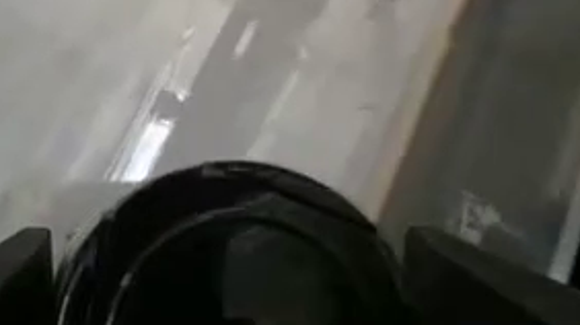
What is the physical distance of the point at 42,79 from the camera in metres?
0.177

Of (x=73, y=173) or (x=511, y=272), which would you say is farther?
(x=73, y=173)

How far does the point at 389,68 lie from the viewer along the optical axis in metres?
0.207

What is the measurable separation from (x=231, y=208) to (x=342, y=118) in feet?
0.345

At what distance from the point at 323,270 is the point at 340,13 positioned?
0.388 feet

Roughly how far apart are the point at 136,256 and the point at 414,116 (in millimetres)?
129

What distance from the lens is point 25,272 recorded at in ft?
0.278

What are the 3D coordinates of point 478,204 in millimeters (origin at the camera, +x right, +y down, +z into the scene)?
(54, 12, 209)

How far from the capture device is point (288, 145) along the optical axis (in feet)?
0.645

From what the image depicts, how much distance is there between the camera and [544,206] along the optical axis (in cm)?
21.6

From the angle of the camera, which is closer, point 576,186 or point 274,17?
point 274,17

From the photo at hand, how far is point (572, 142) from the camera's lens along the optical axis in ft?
0.723

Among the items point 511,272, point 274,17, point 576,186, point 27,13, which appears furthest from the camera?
point 576,186

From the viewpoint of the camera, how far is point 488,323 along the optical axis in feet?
0.289

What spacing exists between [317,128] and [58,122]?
0.075 meters

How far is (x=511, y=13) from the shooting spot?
0.219 meters

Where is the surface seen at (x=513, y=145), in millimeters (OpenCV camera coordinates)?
(65, -6, 214)

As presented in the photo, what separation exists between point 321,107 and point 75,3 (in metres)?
0.078

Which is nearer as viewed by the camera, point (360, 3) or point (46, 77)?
point (46, 77)

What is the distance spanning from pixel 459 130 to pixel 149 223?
13.4cm

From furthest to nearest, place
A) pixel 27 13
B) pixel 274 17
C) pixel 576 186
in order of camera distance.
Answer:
pixel 576 186, pixel 274 17, pixel 27 13

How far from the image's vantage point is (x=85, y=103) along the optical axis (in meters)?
0.180

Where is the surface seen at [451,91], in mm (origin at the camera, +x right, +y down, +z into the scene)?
(47, -22, 212)
